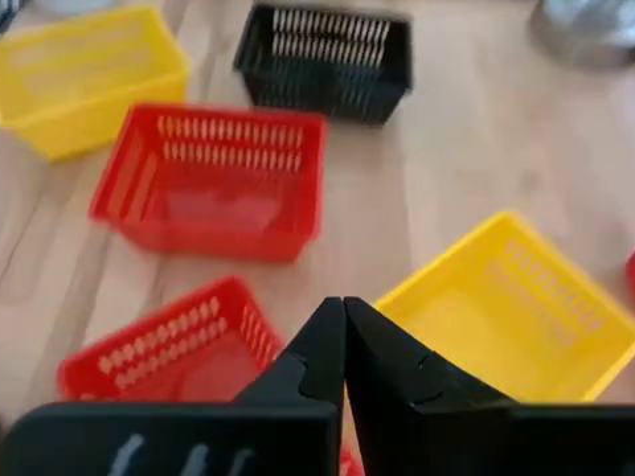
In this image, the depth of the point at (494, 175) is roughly 39.4 cm.
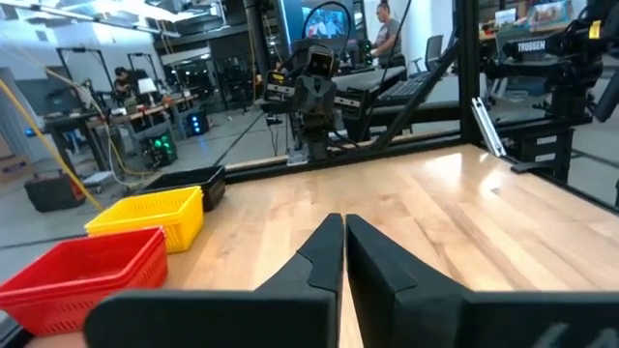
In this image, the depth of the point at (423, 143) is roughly 76.1 cm.
